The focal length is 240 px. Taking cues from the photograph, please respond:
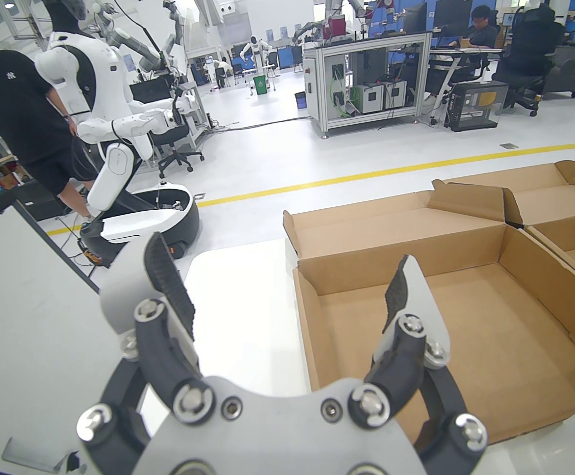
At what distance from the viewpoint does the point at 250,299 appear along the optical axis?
1.259 ft

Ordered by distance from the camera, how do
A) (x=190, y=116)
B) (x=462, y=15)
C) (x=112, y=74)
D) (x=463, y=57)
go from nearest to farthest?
(x=112, y=74), (x=462, y=15), (x=463, y=57), (x=190, y=116)

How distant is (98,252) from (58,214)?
173.5cm

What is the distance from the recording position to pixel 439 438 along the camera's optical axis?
0.061 metres

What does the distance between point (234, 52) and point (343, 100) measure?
15.336 ft

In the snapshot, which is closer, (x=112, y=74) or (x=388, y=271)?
(x=388, y=271)

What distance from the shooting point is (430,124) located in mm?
2751

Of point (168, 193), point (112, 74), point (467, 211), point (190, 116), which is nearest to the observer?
point (467, 211)

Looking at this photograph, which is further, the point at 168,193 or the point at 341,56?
the point at 341,56

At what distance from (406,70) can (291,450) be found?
145.48 inches

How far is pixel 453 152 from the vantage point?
84.97 inches

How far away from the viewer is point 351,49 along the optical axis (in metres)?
2.383

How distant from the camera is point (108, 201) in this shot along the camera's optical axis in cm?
139.6

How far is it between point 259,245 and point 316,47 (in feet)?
8.967

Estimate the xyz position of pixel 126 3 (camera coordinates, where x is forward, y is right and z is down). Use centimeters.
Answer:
(329.9, -247.3, -361.2)

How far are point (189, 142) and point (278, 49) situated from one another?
4.300 m

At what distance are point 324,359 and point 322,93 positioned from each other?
291.1cm

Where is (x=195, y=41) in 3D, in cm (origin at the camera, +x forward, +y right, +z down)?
(477.8, -193.4, -409.4)

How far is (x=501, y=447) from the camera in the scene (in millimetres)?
192

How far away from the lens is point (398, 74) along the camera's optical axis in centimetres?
285.7

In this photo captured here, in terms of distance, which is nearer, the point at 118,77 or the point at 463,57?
the point at 118,77

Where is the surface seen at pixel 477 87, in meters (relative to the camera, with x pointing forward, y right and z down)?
(2.388, 1.978, -1.563)

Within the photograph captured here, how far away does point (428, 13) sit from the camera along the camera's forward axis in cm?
256.8
